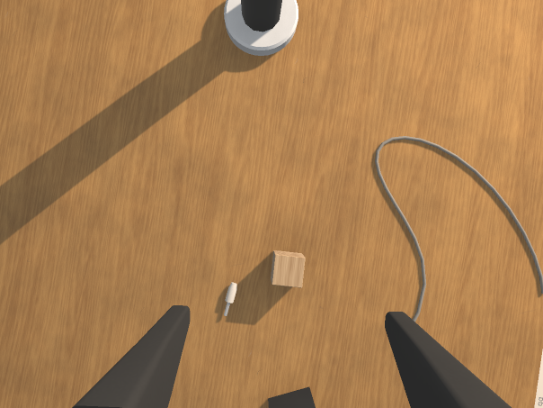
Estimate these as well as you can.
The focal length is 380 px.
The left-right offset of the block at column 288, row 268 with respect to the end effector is 1.3 cm to the right.
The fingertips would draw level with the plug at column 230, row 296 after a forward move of 28.2 cm.
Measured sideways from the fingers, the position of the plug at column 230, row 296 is 5.4 cm to the left.
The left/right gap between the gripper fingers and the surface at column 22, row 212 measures 31.3 cm to the left.
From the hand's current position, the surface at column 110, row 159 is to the left.
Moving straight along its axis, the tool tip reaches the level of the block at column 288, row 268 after 27.3 cm.
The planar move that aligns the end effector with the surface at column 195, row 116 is 10.2 cm to the left and 4.1 cm up.
